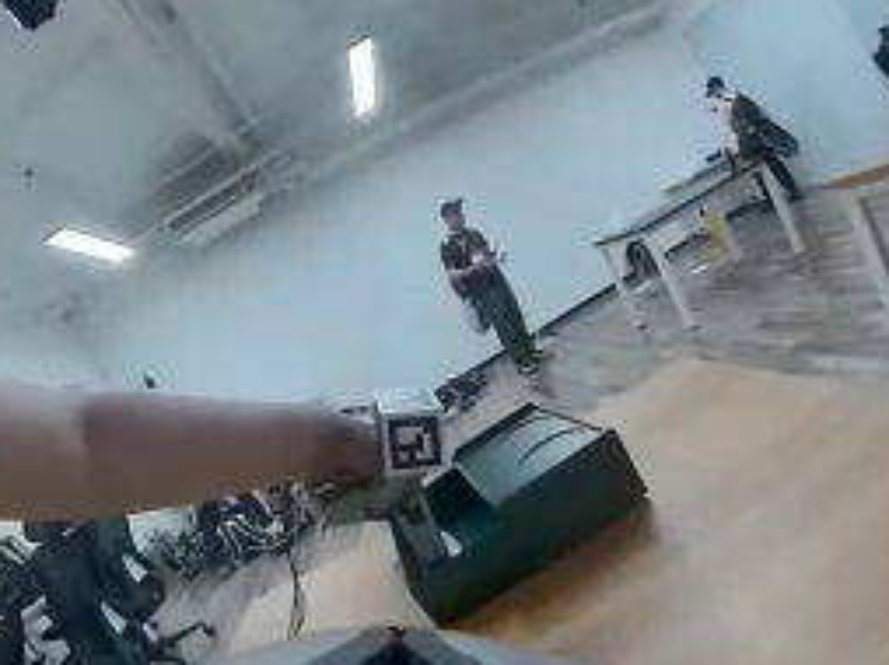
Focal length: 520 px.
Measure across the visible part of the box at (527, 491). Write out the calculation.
Actual size ~ 26.4 cm
Opposite edges: (404, 569), (618, 435)
Size in the image = sqrt((618 - 404)**2 + (569 - 435)**2) = 252 px
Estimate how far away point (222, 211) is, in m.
5.04
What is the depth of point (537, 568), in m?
0.50
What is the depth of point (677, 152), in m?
5.29
